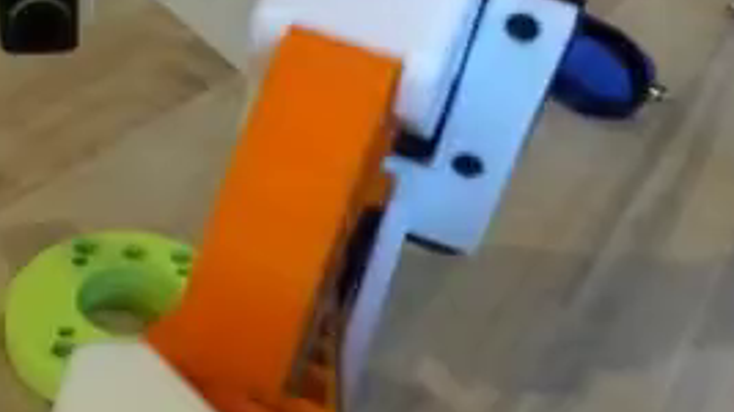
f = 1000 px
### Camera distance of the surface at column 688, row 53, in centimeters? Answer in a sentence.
Its depth is about 73.2 cm.

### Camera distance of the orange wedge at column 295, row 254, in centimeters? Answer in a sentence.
Its depth is about 13.3 cm.

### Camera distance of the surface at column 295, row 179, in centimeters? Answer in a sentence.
Its depth is about 14.1 cm.

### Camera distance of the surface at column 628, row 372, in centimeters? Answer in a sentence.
Its depth is about 43.3 cm.

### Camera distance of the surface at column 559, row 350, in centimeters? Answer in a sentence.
Its depth is about 43.5 cm.

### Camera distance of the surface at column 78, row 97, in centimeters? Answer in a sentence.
Its depth is about 51.8 cm.

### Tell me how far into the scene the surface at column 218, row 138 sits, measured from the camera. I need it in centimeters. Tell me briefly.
Approximately 51.4 cm.

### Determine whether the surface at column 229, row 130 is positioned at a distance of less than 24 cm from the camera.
nope

